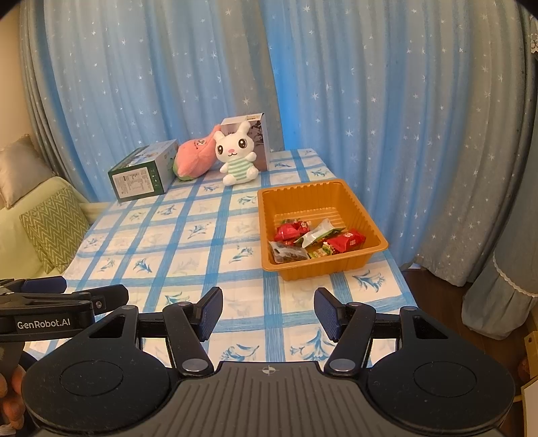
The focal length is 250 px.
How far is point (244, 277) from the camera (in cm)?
46.5
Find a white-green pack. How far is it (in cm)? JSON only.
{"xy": [319, 232], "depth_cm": 50.1}
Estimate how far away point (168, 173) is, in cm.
83.4
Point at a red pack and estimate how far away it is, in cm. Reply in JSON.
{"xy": [346, 242], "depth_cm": 44.2}
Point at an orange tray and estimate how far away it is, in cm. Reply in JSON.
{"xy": [368, 220], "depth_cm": 44.8}
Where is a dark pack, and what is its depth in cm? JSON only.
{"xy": [287, 253], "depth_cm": 42.3}
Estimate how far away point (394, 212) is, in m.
1.076
